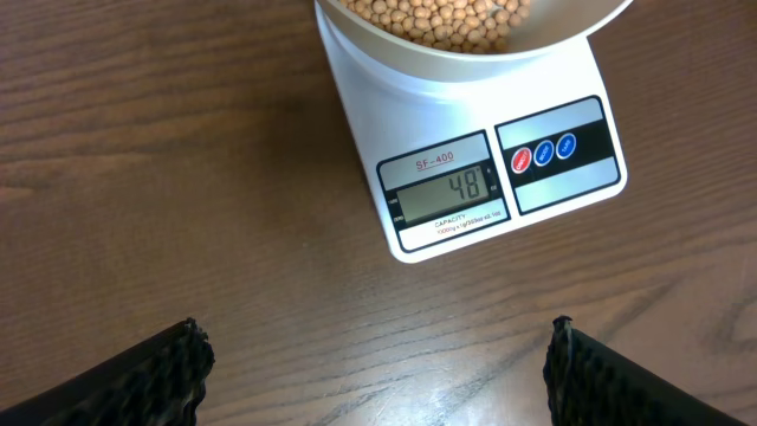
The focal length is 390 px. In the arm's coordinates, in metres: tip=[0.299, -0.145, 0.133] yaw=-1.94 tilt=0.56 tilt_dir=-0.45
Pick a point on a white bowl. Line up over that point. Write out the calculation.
White bowl: at (408, 59)
Spot straight below the gripper: (368, 293)
Error right in the image ≈ 0.014 m
Error up in the image ≈ 0.103 m
Image right, in the arm's axes = (cos(yaw), sin(yaw)) = (cos(-1.94), sin(-1.94)) = (-0.361, -0.933)
Image up, in the arm's axes = (-sin(yaw), cos(yaw)) = (0.933, -0.361)
Move = error right × image right + error up × image up = 0.014 × (-0.361, -0.933) + 0.103 × (0.933, -0.361) = (0.091, -0.050) m
Goal = tip + move = (0.299, -0.145) + (0.091, -0.050) = (0.390, -0.195) m
Length of the move = √(0.091² + (-0.050)²) = 0.104 m
Lined up before the move (within 0.02 m)? 0.104 ≥ 0.02, so no
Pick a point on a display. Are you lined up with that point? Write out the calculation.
Display: at (455, 189)
Spot straight below the gripper: (368, 293)
Error right in the image ≈ 0.050 m
Error up in the image ≈ 0.061 m
Image right, in the arm's axes = (cos(yaw), sin(yaw)) = (cos(-1.94), sin(-1.94)) = (-0.361, -0.933)
Image up, in the arm's axes = (-sin(yaw), cos(yaw)) = (0.933, -0.361)
Move = error right × image right + error up × image up = 0.050 × (-0.361, -0.933) + 0.061 × (0.933, -0.361) = (0.039, -0.069) m
Goal = tip + move = (0.299, -0.145) + (0.039, -0.069) = (0.338, -0.214) m
Length of the move = √(0.039² + (-0.069)²) = 0.079 m
Lined up (within 0.02 m)? 0.079 ≥ 0.02, so no
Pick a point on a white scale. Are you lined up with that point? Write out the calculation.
White scale: at (492, 154)
Spot straight below the gripper: (368, 293)
Error right in the image ≈ 0.071 m
Error up in the image ≈ 0.082 m
Image right, in the arm's axes = (cos(yaw), sin(yaw)) = (cos(-1.94), sin(-1.94)) = (-0.361, -0.933)
Image up, in the arm's axes = (-sin(yaw), cos(yaw)) = (0.933, -0.361)
Move = error right × image right + error up × image up = 0.071 × (-0.361, -0.933) + 0.082 × (0.933, -0.361) = (0.051, -0.096) m
Goal = tip + move = (0.299, -0.145) + (0.051, -0.096) = (0.350, -0.241) m
Length of the move = √(0.051² + (-0.096)²) = 0.109 m
Lined up (within 0.02 m)? 0.109 ≥ 0.02, so no
